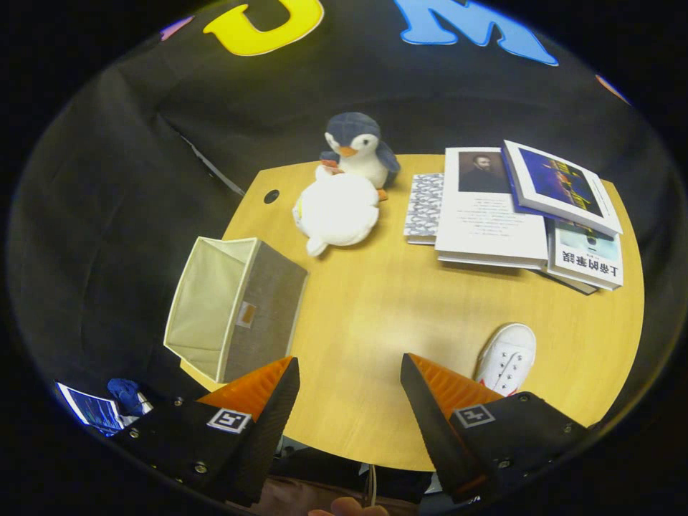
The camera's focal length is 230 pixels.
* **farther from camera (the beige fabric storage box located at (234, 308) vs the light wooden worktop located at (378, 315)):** the light wooden worktop
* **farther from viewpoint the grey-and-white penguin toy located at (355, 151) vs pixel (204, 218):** pixel (204, 218)
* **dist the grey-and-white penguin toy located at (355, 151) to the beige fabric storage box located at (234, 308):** 351 mm
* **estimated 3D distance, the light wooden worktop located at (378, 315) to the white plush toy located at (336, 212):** 220 mm
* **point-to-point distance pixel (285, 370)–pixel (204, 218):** 1068 mm
